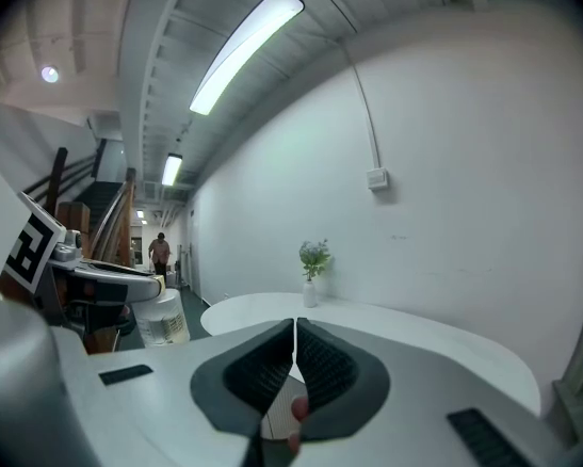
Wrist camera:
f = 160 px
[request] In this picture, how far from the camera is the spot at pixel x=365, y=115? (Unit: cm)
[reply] Estimated at 68.9 centimetres.
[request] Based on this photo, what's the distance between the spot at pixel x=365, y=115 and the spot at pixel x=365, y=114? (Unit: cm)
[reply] About 0.7 centimetres apart.
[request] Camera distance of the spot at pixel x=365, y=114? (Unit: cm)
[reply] 68.9 centimetres.
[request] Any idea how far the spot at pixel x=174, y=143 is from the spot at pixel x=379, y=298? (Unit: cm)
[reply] Best guess: 308.5 centimetres.
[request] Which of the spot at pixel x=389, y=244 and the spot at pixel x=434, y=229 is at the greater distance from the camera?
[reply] The spot at pixel x=389, y=244 is farther.
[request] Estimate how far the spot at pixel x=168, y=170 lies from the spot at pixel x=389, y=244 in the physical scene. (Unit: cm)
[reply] Just about 303.0 centimetres.
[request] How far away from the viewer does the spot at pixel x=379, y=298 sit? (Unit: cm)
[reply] Maybe 63.3 centimetres.
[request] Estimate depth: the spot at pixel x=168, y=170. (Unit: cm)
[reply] Approximately 215.8 centimetres.
